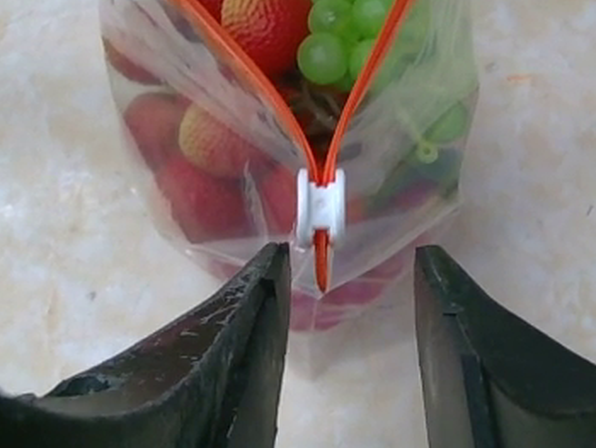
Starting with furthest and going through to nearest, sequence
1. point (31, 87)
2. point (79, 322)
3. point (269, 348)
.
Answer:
point (31, 87), point (79, 322), point (269, 348)

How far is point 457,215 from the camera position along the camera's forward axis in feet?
1.198

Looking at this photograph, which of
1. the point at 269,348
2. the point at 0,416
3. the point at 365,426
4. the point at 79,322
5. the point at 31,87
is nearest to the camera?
the point at 0,416

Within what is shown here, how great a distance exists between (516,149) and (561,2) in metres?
0.113

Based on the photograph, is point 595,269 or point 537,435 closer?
point 537,435

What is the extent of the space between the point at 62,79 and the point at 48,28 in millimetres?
41

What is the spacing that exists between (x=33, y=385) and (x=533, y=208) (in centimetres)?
27.7

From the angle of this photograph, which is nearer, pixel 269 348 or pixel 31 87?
pixel 269 348

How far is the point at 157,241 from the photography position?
37.3 centimetres

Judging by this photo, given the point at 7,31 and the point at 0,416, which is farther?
the point at 7,31

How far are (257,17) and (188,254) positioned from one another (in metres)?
0.163

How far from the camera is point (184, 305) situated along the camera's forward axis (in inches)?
14.19

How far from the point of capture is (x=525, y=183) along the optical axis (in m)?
0.369

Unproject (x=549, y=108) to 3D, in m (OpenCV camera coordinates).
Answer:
(0.151, -0.069, 0.383)

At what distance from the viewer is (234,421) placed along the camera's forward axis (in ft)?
0.274

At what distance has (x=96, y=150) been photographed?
1.296ft

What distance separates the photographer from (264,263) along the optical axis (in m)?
0.134

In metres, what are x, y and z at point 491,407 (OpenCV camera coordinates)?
(0.019, 0.018, 0.065)

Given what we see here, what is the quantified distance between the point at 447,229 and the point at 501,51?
123 mm

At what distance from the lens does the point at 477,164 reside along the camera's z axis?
1.228 ft

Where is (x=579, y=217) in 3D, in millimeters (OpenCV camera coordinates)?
(157, -3, 359)

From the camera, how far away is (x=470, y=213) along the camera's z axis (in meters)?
0.365

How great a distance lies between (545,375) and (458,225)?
292 millimetres
